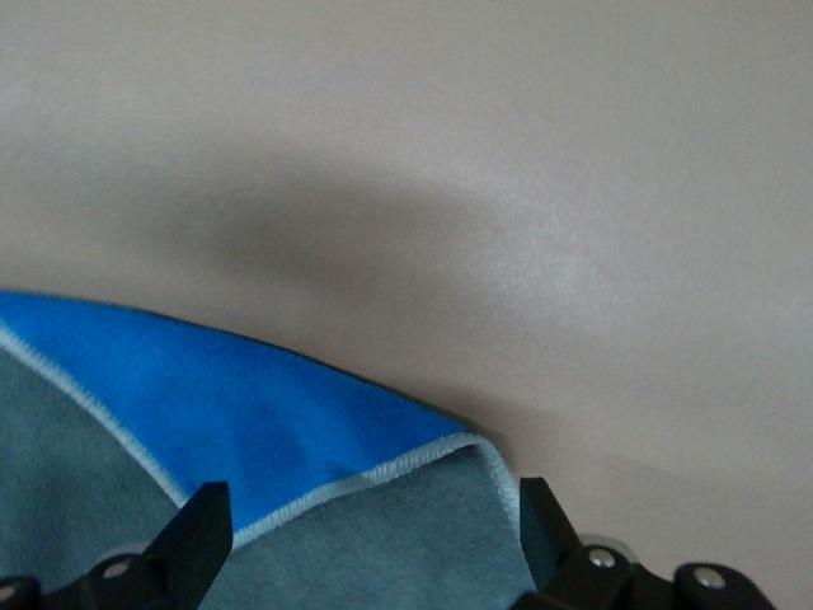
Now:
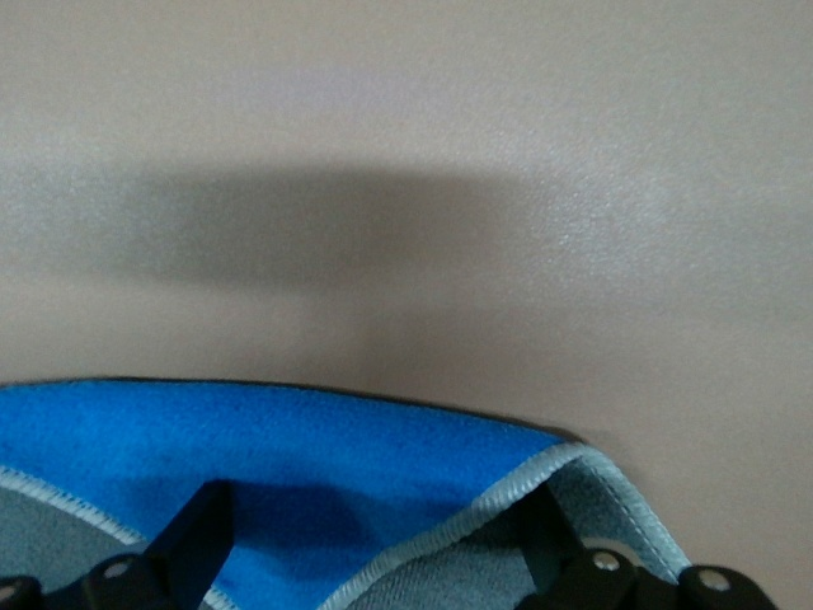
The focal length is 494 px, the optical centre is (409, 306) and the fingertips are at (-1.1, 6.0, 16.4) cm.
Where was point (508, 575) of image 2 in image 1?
[407, 525]
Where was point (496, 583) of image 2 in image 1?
[396, 530]
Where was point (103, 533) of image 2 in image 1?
[103, 429]
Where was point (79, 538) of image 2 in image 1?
[82, 429]
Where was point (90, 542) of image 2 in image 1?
[90, 434]
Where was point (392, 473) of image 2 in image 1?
[343, 427]
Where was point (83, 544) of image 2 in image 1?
[83, 435]
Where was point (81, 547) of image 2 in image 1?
[82, 437]
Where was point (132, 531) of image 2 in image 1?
[128, 433]
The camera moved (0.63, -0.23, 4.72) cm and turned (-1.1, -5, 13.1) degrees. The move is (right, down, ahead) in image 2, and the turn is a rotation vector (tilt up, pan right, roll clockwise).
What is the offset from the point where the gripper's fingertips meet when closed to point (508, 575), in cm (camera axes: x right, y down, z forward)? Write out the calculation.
Same point in image 1: (407, 525)
Lens distortion: small
Corrected for the turn = (407, 525) rotated by (1.1, 5, -13.1) degrees = (498, 505)
Shift in y = 505 - 575 = -70 px
Pixels from centre = 505 - 306 = 199 px
Depth = (focal length · move down - pixels from centre · move ahead) / shift = (494 · (-0.23) - 199 · 4.72) / (-70) = (-113.62 - 939.28) / (-70) = -1052.9 / (-70) = 15.0 cm
Right of the camera = (x - centre x) · depth / focal length = (508 - 409) · 15.0 / 494 = 3.0 cm
Down from the camera = (y - centre y) · depth / focal length = (575 - 306) · 15.0 / 494 = 8.2 cm
From the fingertips = (right, down, depth) - fingertips = (3.0, 8.2, 15.0) - (-1.1, 6.0, 16.4) = (4.1, 2.2, -1.4) cm
Between the fingers? no
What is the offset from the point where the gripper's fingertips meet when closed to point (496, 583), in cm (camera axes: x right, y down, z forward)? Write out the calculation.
Same point in image 1: (396, 530)
Lens distortion: small
Corrected for the turn = (396, 530) rotated by (1.1, 5, -13.1) degrees = (489, 512)
Shift in y = 512 - 583 = -71 px
Pixels from centre = 512 - 306 = 206 px
Depth = (focal length · move down - pixels from centre · move ahead) / shift = (494 · (-0.23) - 206 · 4.72) / (-71) = (-113.62 - 972.32) / (-71) = -1085.94 / (-71) = 15.3 cm
Right of the camera = (x - centre x) · depth / focal length = (496 - 409) · 15.3 / 494 = 2.7 cm
Down from the camera = (y - centre y) · depth / focal length = (583 - 306) · 15.3 / 494 = 8.6 cm
From the fingertips = (right, down, depth) - fingertips = (2.7, 8.6, 15.3) - (-1.1, 6.0, 16.4) = (3.8, 2.6, -1.1) cm
Between the fingers? no
